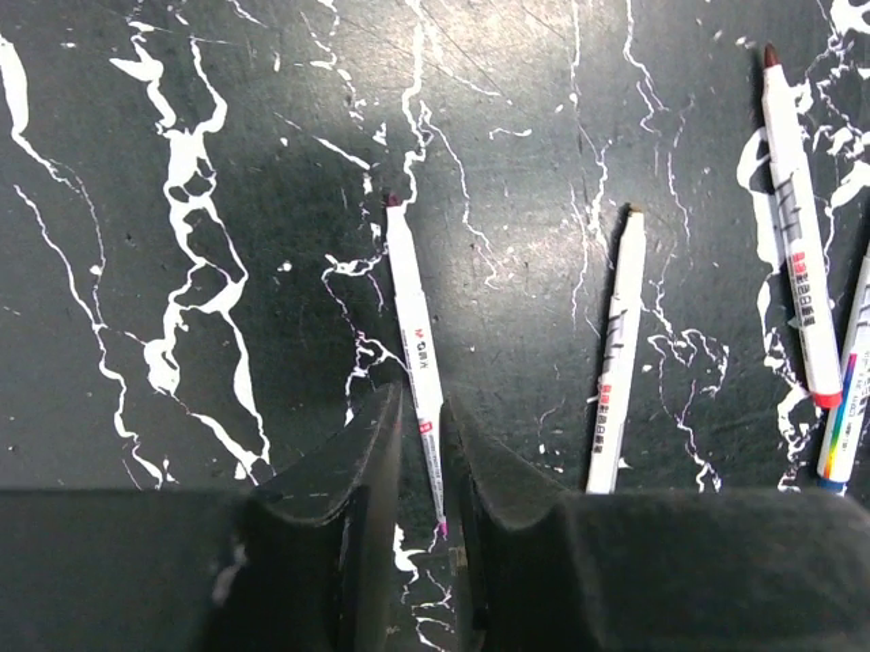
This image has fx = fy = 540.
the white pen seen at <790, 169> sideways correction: 119 mm right
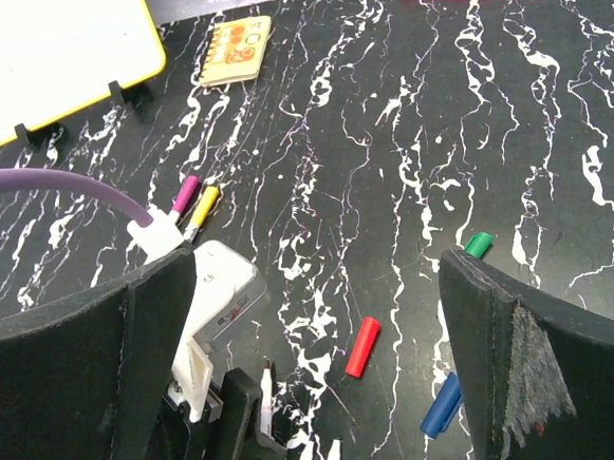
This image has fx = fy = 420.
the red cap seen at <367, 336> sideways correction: 29 mm right
